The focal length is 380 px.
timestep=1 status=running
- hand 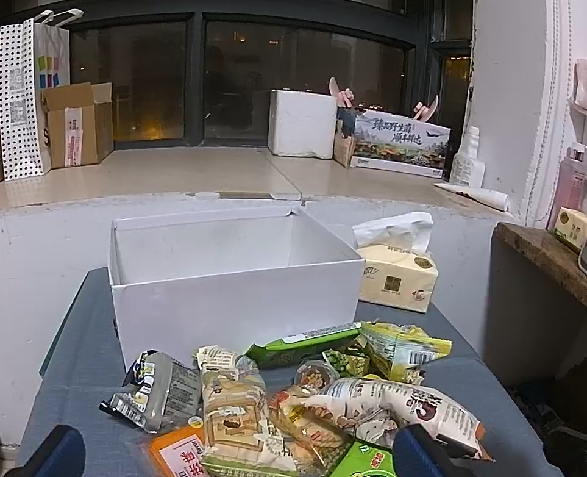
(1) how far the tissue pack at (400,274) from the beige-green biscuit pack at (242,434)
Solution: 38.6 centimetres.
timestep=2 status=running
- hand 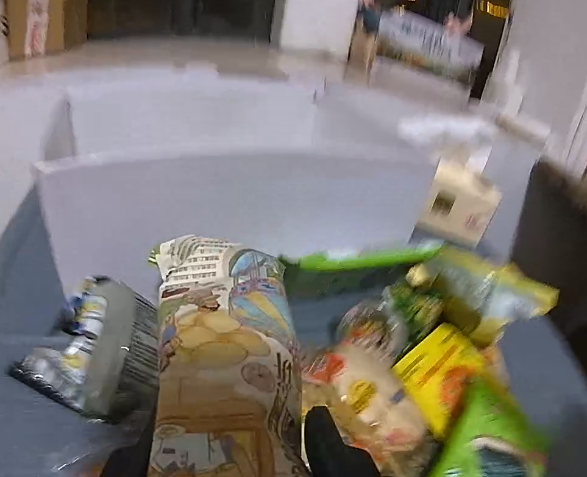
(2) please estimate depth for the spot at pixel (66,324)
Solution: 16.8 centimetres.
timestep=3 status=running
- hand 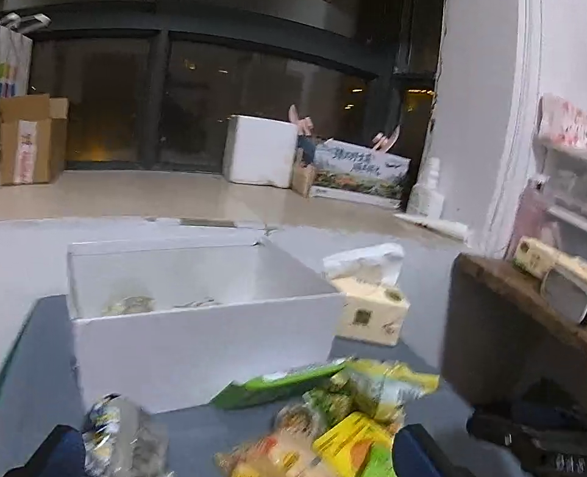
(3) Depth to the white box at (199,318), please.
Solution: 31.7 centimetres.
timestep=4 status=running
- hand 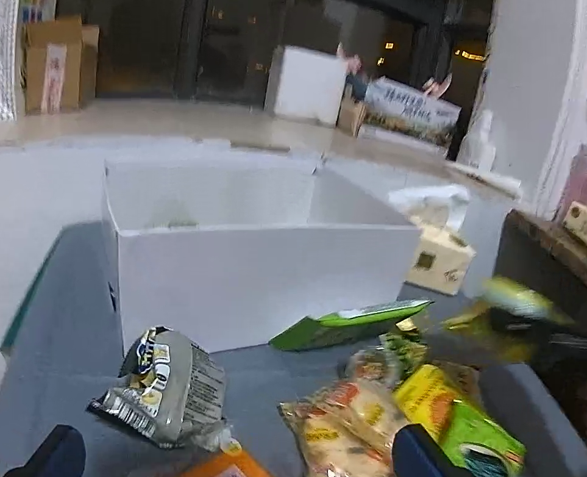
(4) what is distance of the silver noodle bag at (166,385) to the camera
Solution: 20.5 centimetres.
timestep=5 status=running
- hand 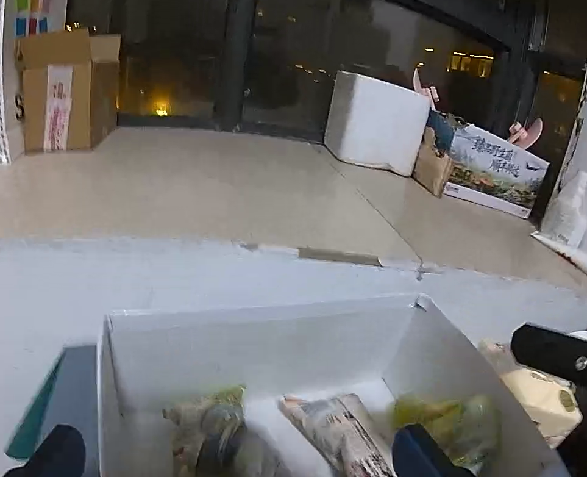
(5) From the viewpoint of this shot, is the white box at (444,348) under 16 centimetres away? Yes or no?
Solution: No.
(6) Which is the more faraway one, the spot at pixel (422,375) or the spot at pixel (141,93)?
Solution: The spot at pixel (141,93).
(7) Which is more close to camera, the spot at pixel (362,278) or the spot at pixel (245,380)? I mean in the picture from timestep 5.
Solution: The spot at pixel (245,380).
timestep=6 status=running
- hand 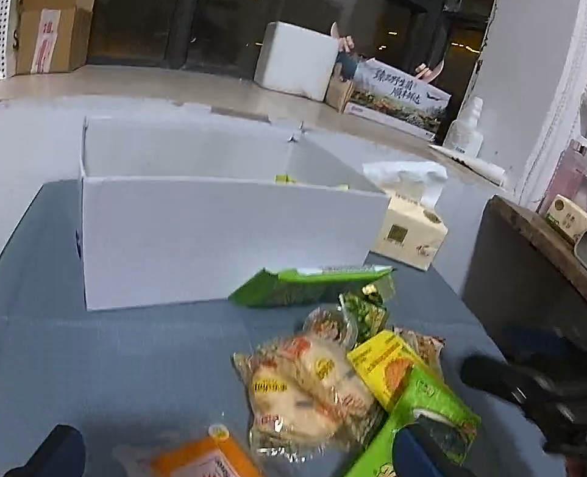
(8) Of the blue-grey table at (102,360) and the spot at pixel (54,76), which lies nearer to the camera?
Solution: The blue-grey table at (102,360).
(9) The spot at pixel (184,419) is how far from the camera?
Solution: 22.0 centimetres.
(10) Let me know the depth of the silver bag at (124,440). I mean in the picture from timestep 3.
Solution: 23.3 centimetres.
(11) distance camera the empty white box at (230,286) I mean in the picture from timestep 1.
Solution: 37.3 centimetres.
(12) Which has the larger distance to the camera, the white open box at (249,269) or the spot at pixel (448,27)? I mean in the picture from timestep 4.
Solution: The spot at pixel (448,27).
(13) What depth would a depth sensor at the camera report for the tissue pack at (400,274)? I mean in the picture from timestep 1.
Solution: 55.6 centimetres.
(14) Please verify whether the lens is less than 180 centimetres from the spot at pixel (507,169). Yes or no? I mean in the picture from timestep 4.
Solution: Yes.
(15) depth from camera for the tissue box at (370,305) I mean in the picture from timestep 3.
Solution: 53.9 centimetres.
